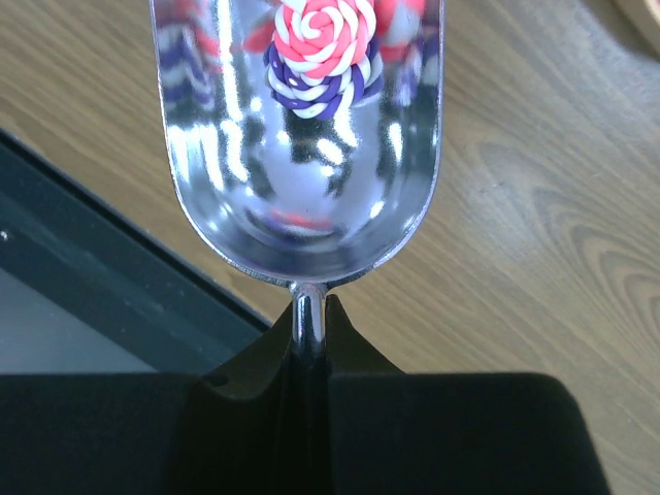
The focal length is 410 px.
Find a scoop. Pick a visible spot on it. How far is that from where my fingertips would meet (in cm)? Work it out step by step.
Where the fingertips would meet: at (316, 303), depth ≈ 14.9 cm
Scoop: at (305, 203), depth ≈ 10.5 cm
Ahead = object depth - fingertip depth = 10.5 - 14.9 = -4.4 cm
Right of the fingertips ≈ -0.1 cm
Down from the fingertips ≈ -3.2 cm
Straight-line distance = √(ahead² + right² + down²) = √((-4.4)² + (-0.1)² + (-3.2)²) = 5.4 cm
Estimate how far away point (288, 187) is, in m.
0.104
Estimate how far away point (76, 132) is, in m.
0.243
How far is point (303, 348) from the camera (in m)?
0.095
